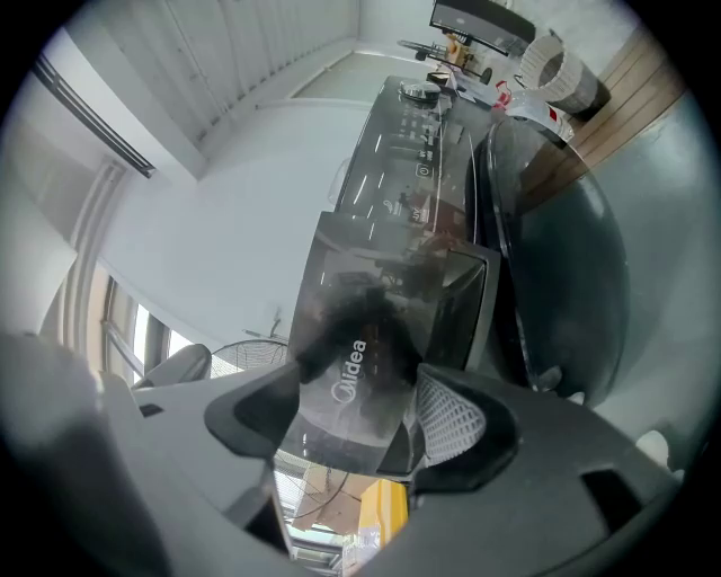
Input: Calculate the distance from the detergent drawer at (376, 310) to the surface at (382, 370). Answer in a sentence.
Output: The distance from the detergent drawer at (376, 310) to the surface at (382, 370) is 37 mm.
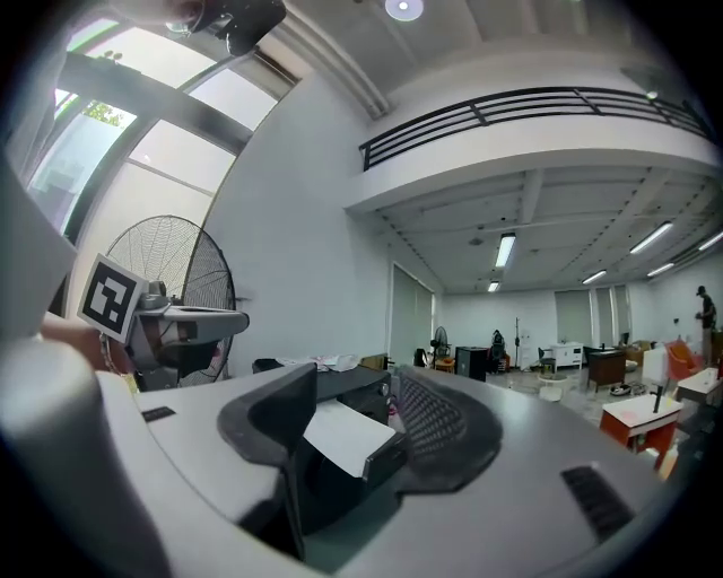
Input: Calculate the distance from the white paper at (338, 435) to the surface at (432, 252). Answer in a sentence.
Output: The distance from the white paper at (338, 435) to the surface at (432, 252) is 3473 mm.
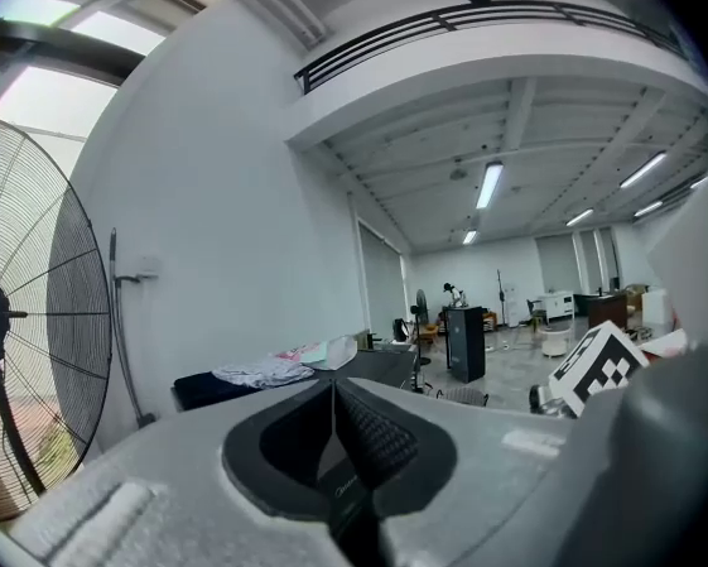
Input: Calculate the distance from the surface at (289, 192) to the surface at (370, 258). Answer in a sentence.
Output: The distance from the surface at (289, 192) to the surface at (370, 258) is 2063 mm.
